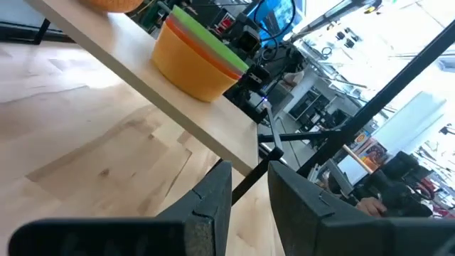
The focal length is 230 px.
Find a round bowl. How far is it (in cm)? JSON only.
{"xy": [212, 57], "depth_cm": 25.0}
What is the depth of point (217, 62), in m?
0.254
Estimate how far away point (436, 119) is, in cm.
308.2
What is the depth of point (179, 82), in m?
0.260
